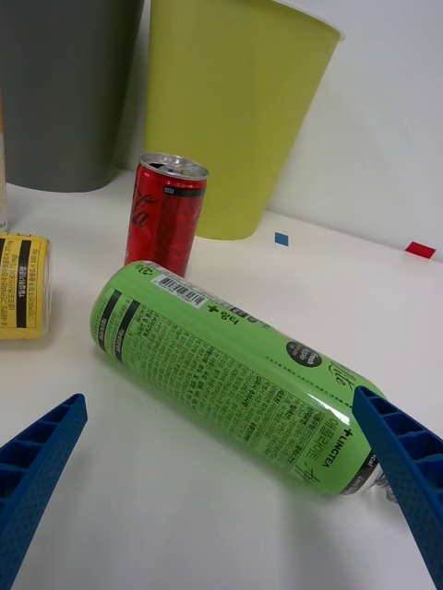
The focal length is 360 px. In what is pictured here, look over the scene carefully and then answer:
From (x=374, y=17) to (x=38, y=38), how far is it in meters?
0.388

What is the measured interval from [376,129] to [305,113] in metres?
0.169

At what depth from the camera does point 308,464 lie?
0.170 metres

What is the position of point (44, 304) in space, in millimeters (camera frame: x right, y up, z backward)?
(-100, -5, -204)

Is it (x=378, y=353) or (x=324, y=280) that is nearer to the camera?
(x=378, y=353)

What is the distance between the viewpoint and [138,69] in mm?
464

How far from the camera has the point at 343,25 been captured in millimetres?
448

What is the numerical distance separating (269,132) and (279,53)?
70 millimetres

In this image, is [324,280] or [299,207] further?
[299,207]

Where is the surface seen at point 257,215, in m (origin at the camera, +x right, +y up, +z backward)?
(0.047, 0.101, -0.454)

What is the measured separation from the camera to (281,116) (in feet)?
1.188

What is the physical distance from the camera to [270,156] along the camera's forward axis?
0.392 metres

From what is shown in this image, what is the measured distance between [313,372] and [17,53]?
385mm

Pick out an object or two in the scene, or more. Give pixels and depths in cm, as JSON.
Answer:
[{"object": "green bottle", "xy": [230, 369], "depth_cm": 17.9}, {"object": "light green bin", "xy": [230, 111], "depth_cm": 34.5}, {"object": "red can", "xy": [166, 221], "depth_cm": 26.5}]

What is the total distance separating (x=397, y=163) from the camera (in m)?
0.523

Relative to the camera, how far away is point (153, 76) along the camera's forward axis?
36.3cm

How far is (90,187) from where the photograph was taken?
455 millimetres

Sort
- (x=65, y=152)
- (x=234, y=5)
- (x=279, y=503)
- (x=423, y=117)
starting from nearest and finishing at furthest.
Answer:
(x=279, y=503), (x=234, y=5), (x=65, y=152), (x=423, y=117)
